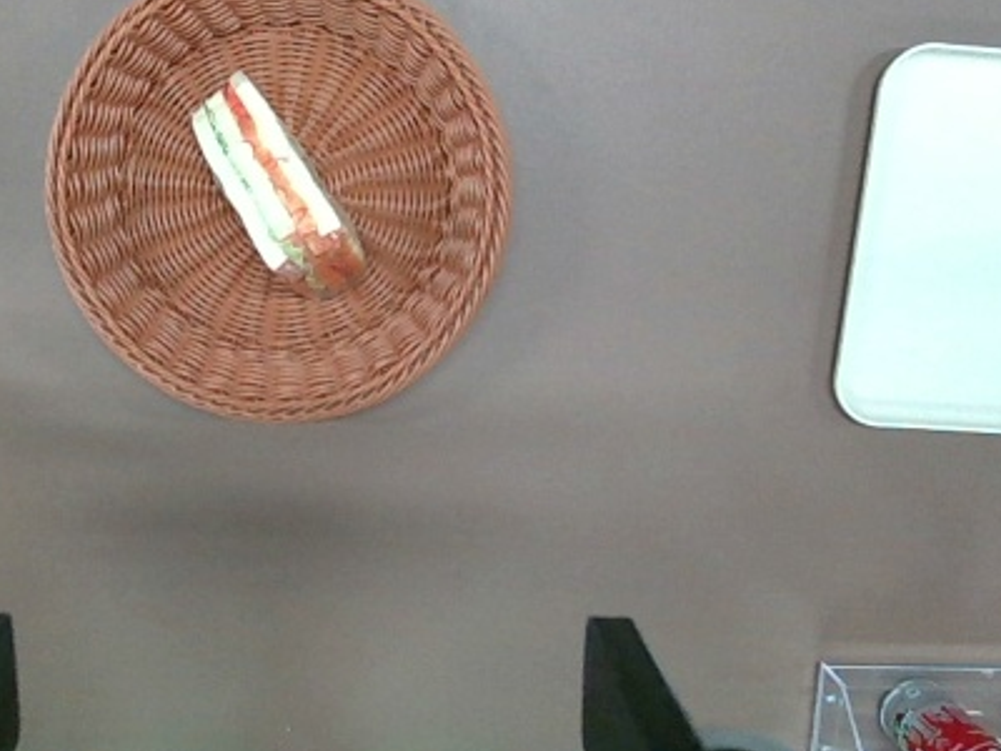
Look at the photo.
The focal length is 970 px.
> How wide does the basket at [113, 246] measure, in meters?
That'd be about 0.291 meters.
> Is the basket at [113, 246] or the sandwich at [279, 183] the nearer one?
Going with the sandwich.
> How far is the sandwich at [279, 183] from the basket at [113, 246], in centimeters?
Straight line: 15.0 centimeters.
